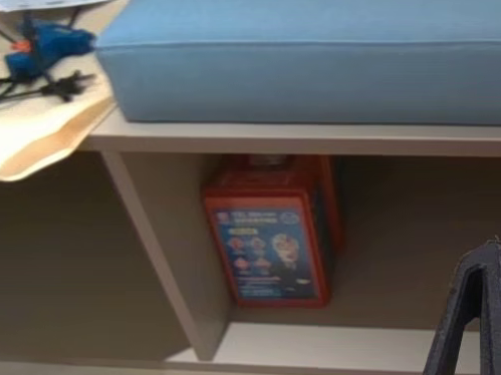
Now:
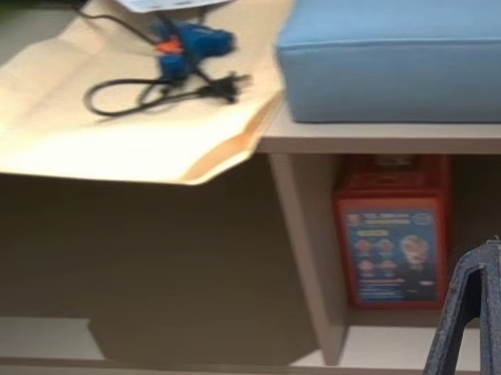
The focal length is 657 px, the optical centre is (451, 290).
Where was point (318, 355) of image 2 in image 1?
[192, 351]
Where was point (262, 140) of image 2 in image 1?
[88, 139]
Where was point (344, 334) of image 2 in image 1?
[223, 331]
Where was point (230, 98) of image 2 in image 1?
[66, 97]
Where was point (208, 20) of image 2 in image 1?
[79, 20]
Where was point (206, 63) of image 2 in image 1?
[61, 62]
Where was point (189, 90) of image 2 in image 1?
[34, 88]
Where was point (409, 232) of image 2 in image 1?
[278, 230]
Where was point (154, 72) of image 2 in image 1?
[4, 70]
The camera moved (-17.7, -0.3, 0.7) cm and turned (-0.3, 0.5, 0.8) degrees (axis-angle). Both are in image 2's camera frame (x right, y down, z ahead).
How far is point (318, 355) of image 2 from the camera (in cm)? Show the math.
In image 1: (192, 351)
Lens distortion: small
Without the rotation = (192, 351) rotated by (0.3, -0.5, -0.8) degrees = (186, 351)
Parallax in x = 186 - 318 = -132 px
Pixels from centre = 186 - 451 = -265 px
Depth = (focal length · move right - pixels from centre · move ahead) / parallax = (657 · (-17.7) - (-265) · 0.7) / (-132) = (-11628.9 - (-185.5)) / (-132) = -11443.4 / (-132) = 86.7 cm
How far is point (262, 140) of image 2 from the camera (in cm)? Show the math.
In image 1: (88, 139)
Lens distortion: small
Without the rotation = (88, 139) rotated by (0.3, -0.5, -0.8) degrees = (78, 140)
Parallax in x = 78 - 262 = -184 px
Pixels from centre = 78 - 451 = -373 px
Depth = (focal length · move right - pixels from centre · move ahead) / parallax = (657 · (-17.7) - (-373) · 0.7) / (-184) = (-11628.9 - (-261.1)) / (-184) = -11367.8 / (-184) = 61.8 cm
